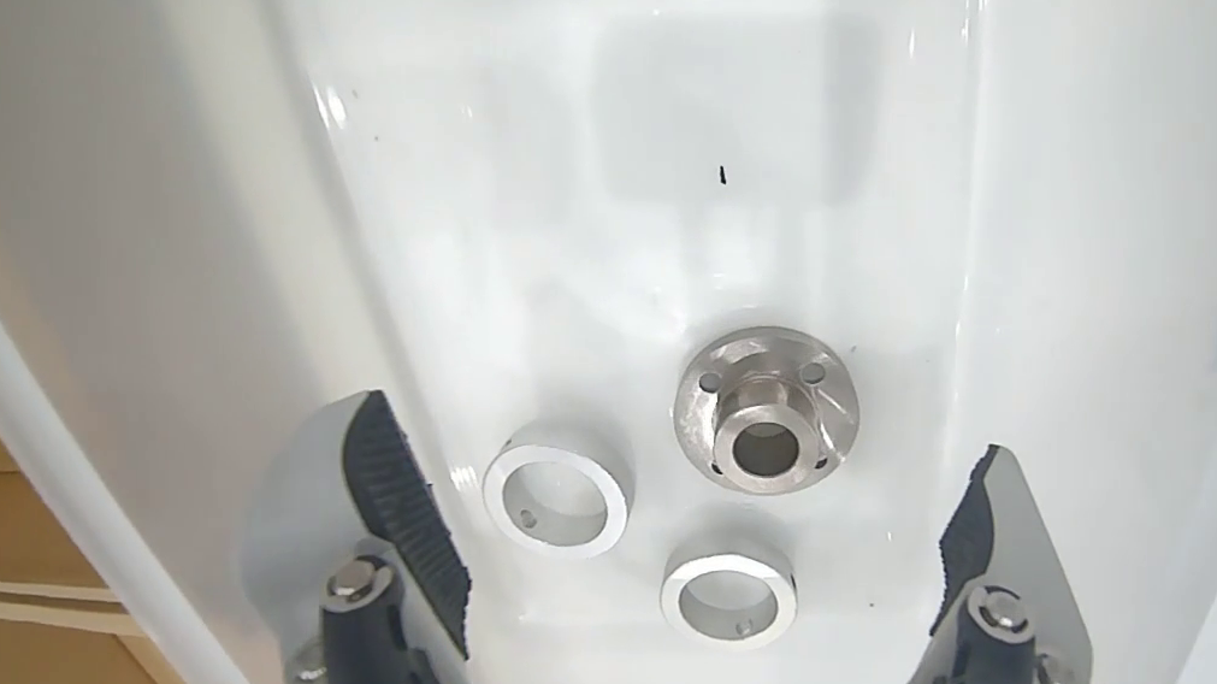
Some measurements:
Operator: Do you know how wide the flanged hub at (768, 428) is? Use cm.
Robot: 5.5 cm
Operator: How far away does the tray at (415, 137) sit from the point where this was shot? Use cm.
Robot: 15.3 cm
